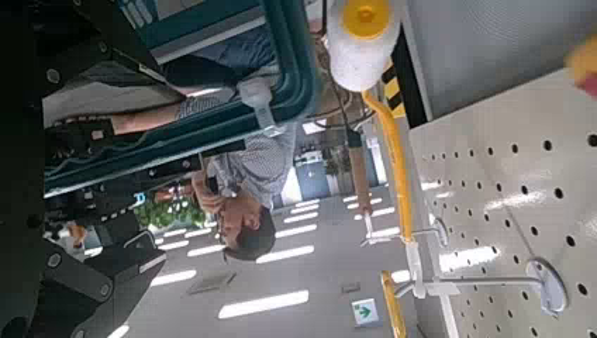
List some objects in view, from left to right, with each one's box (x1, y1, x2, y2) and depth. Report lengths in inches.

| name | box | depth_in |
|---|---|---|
| ceiling light | [151, 269, 197, 286] | 176.3 |
| ceiling light | [218, 290, 308, 320] | 138.5 |
| white perforated pegboard | [410, 70, 597, 338] | 8.6 |

